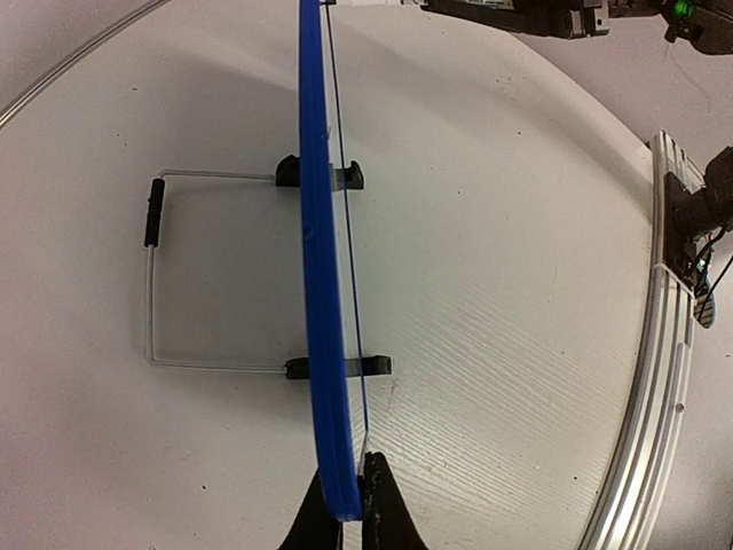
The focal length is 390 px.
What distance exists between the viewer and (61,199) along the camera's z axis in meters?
0.26

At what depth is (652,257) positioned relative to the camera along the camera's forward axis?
41.6cm

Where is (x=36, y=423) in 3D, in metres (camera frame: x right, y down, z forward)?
(-0.233, 0.113, 0.201)

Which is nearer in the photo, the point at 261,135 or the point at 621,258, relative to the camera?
the point at 261,135

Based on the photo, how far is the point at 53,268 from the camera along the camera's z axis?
24.4 cm

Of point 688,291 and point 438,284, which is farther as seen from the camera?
point 688,291

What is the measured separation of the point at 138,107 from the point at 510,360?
41.4 centimetres

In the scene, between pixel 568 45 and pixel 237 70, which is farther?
pixel 568 45

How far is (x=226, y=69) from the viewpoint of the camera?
1.160 ft

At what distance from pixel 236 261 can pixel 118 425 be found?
0.493 feet

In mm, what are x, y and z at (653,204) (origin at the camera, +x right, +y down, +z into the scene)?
(444, -95, 462)

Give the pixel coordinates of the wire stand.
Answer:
(152, 300)

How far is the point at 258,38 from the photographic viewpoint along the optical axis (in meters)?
0.38

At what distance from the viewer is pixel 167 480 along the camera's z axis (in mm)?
216

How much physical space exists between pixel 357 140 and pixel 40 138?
0.32 meters

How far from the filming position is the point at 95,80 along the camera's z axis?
31.3cm

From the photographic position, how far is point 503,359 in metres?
0.31

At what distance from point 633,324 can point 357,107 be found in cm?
38.9
